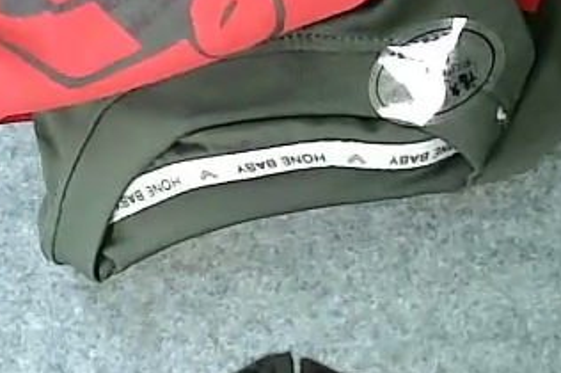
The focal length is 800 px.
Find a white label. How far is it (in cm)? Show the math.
Location: (173, 180)
Endpoints: (121, 196), (437, 140)
Apparent size = √((437 - 121)² + (196 - 140)²) = 321 px
Real size ≈ 9.6 cm
Depth = focal length · real size / apparent size = 800 · 9.6 / 321 = 23.9 cm
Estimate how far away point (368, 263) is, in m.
0.261
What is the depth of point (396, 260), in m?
0.259
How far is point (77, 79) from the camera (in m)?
0.219
